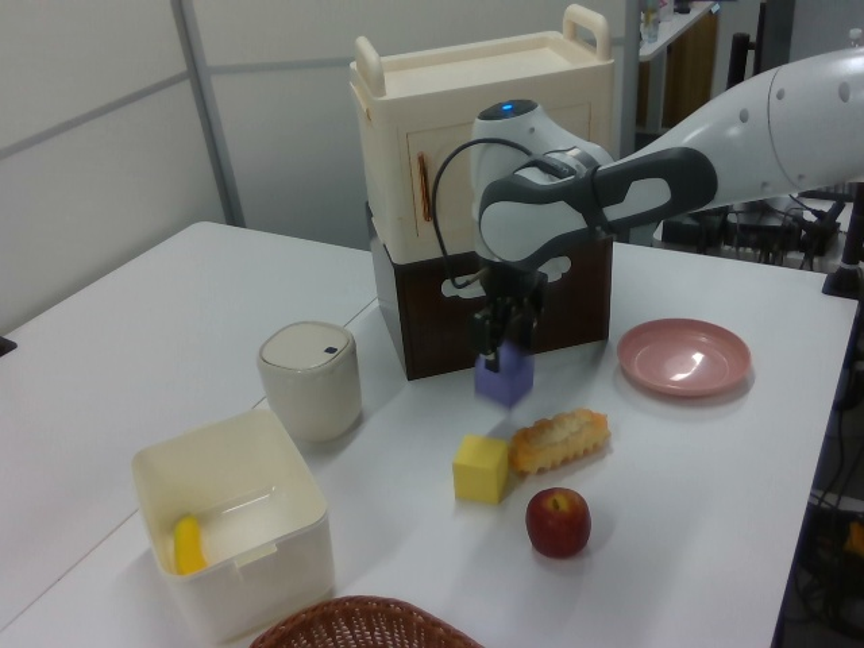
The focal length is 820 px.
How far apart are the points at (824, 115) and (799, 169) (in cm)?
5.0
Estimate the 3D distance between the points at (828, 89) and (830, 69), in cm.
1.9
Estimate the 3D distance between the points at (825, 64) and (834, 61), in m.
0.007
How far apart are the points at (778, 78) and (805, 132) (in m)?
0.057
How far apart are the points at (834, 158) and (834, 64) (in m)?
0.074
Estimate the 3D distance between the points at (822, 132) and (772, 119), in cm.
4.2
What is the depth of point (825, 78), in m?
0.651
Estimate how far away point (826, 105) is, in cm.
64.7
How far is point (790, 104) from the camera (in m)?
0.667
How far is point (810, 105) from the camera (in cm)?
65.5
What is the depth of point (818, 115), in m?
0.651
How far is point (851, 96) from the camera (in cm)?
63.5
